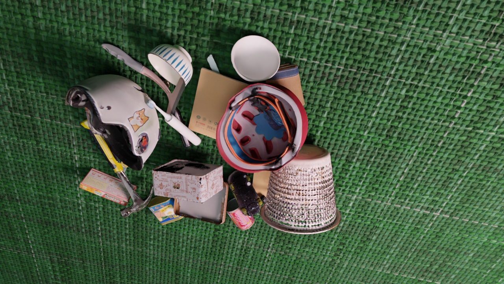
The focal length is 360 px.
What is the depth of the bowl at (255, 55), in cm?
87.9
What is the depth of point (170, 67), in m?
0.86
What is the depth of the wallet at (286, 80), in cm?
93.1
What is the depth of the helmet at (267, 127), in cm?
90.6
